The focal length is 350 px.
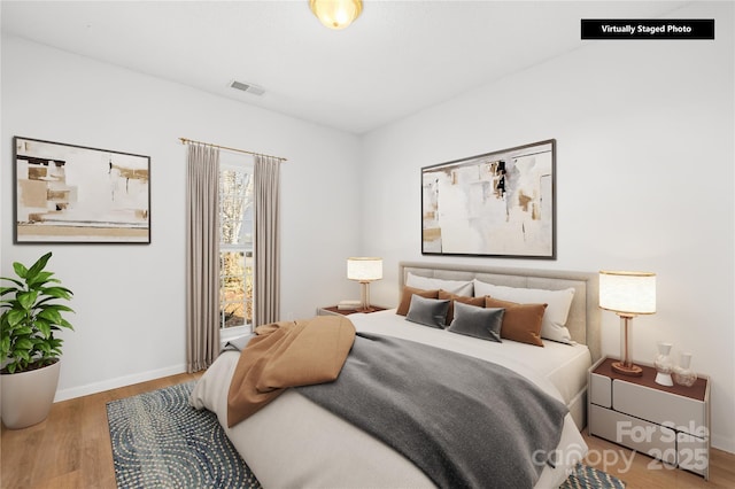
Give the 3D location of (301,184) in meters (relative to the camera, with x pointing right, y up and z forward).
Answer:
(-0.82, 0.75, 4.33)

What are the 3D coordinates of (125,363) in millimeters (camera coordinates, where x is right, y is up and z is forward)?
(-2184, -1074, 3135)

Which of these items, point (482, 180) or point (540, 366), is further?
point (482, 180)

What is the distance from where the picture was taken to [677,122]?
2.35m

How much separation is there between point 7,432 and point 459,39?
14.0 ft

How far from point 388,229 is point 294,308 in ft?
5.08

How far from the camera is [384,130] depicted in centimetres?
459

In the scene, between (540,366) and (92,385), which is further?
(92,385)

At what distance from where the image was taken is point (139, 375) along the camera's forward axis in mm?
3195

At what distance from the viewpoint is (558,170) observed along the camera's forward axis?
9.64 ft

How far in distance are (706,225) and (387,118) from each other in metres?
3.21

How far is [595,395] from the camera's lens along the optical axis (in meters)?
2.29

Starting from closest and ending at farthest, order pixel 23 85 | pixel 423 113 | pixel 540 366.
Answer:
1. pixel 540 366
2. pixel 23 85
3. pixel 423 113

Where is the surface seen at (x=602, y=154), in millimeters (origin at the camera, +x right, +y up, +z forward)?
(1820, 699, 2689)

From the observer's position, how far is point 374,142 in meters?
4.72

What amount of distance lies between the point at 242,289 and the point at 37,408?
1900 mm

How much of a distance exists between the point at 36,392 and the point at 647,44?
493cm

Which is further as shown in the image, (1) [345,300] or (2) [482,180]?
(1) [345,300]

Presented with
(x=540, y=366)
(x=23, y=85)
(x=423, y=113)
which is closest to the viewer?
(x=540, y=366)

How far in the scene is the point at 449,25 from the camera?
2516 mm

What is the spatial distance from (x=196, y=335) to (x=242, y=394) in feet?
6.14

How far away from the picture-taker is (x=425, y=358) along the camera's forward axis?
2.02 meters

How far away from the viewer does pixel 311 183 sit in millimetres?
4426
